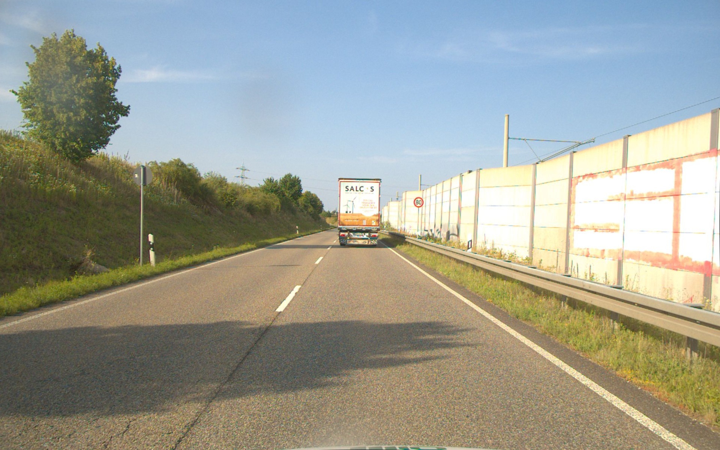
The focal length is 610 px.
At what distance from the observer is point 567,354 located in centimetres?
718

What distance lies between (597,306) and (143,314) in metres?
7.27

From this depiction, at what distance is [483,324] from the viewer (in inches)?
369

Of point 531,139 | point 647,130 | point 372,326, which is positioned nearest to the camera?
point 372,326

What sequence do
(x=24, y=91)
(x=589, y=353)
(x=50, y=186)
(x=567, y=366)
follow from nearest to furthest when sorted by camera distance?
(x=567, y=366) < (x=589, y=353) < (x=50, y=186) < (x=24, y=91)

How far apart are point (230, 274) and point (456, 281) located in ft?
21.0

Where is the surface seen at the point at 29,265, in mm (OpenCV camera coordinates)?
(-8594, 1082, 15441)

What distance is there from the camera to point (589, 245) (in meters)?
23.4

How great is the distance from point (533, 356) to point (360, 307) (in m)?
4.45

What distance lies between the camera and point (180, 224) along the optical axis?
34.6 metres

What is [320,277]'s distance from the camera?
55.3 feet

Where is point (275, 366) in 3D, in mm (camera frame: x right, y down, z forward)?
(-971, 1477, 6486)

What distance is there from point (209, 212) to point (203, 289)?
33200mm

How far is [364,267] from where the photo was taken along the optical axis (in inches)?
814

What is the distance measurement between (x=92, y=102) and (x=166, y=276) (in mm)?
15720

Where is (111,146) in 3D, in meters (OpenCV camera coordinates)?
(-12.72, -3.59, 30.33)

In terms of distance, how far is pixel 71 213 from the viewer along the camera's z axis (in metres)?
21.9

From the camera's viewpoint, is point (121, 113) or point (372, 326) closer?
point (372, 326)

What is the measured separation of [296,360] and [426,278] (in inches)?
405

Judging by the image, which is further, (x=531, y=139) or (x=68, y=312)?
(x=531, y=139)

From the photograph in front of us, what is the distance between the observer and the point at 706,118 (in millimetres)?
15968

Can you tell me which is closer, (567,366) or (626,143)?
(567,366)

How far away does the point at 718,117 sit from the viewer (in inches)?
603
